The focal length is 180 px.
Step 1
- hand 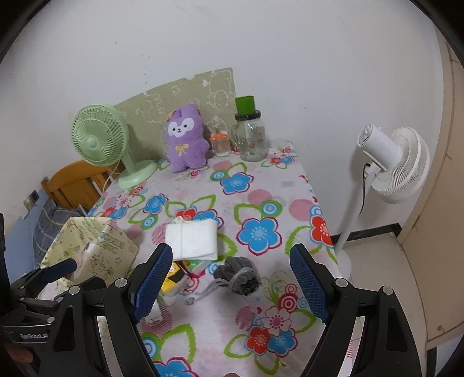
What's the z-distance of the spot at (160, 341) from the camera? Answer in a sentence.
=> It's about 18.3 centimeters away.
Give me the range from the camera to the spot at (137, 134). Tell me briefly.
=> Approximately 62.2 centimeters.
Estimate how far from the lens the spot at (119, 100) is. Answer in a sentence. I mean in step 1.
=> It's 52.1 centimeters away.
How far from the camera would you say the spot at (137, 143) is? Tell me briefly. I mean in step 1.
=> About 64.8 centimeters from the camera.
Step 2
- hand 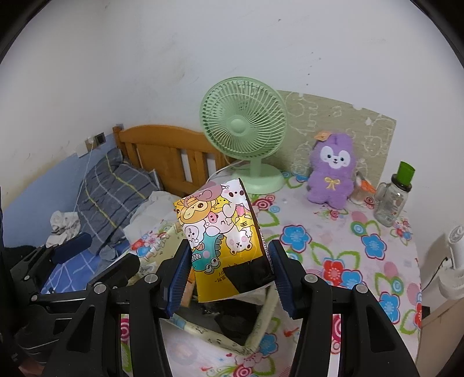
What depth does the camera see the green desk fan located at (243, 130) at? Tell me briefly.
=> 37.7 centimeters from the camera.
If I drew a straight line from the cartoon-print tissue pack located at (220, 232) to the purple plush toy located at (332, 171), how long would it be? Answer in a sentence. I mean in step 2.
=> I get 43.6 centimeters.
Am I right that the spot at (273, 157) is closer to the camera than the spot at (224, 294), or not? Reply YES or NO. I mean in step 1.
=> NO
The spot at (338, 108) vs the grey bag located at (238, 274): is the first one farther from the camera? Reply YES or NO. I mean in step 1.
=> YES
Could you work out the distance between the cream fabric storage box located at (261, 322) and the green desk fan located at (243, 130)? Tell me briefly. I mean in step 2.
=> Estimated: 36.0 centimeters.
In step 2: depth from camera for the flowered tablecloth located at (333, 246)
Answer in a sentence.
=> The camera is 34.9 centimeters from the flowered tablecloth located at (333, 246).
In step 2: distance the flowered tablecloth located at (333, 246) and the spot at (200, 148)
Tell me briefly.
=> Best guess: 62.2 centimeters.
